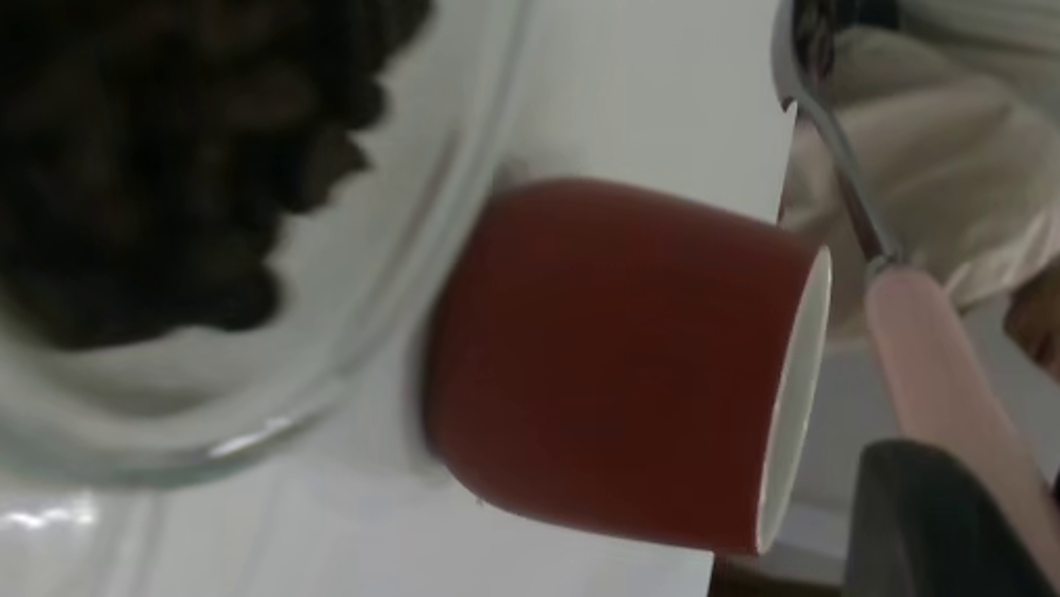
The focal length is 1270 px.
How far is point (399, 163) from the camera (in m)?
0.299
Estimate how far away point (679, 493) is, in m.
0.307
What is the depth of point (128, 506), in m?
0.223
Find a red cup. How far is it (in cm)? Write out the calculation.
Pixel: (618, 353)
Endpoints: (582, 528), (660, 195)
Size in pixels = √((660 − 582)² + (528 − 195)²) = 342 px
True size ≈ 8.8 cm
Distance = focal length × true size / size in pixels = 1270 × 8.8 / 342 = 32.7 cm
